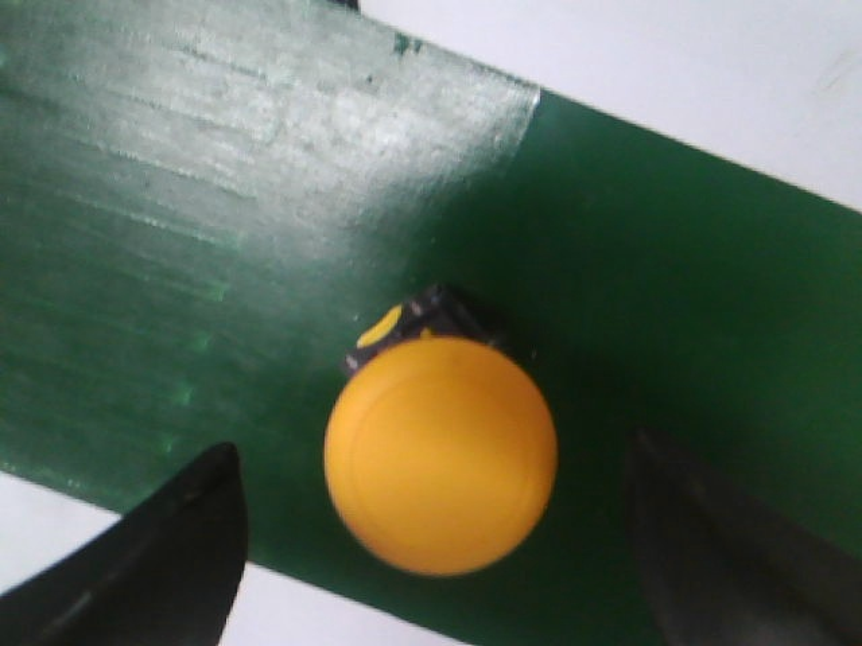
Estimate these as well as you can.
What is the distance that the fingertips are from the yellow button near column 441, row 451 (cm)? 1.5 centimetres
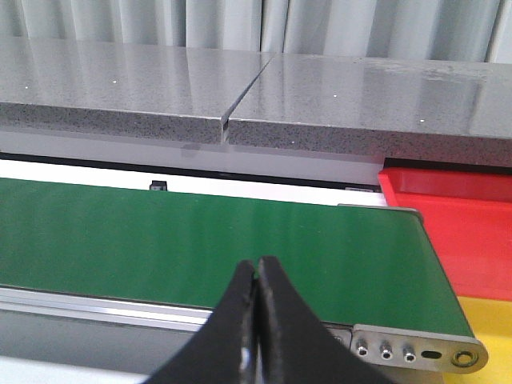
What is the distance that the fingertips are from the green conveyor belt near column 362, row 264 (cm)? 20.2 centimetres
